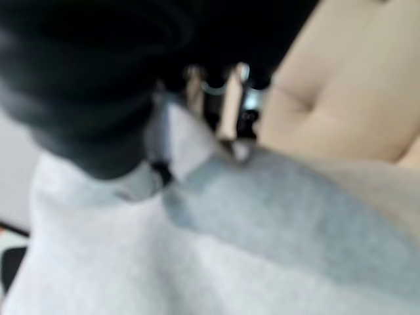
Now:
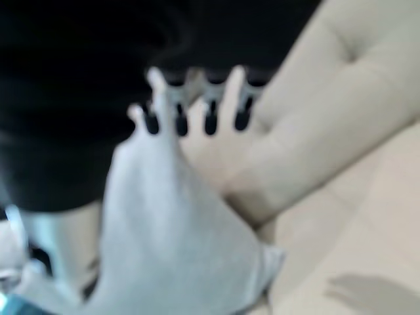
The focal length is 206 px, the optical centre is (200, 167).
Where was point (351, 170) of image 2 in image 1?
out of view
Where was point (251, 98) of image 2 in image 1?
on the gripper
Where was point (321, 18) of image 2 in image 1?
out of view
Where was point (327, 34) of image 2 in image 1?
out of view
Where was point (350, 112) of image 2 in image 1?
[410, 47]
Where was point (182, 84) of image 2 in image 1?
on the gripper
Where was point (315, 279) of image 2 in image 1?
out of view
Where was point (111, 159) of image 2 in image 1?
on the gripper
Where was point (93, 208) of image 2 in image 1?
on the gripper
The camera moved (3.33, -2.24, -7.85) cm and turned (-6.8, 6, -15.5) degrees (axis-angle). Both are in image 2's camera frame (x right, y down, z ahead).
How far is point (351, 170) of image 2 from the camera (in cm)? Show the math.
Match in image 1: out of view, so can't triangulate
Depth ≈ 39.6 cm
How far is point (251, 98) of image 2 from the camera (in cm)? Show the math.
Match in image 1: it moves with the camera, so can't triangulate
Depth ≈ 12.1 cm
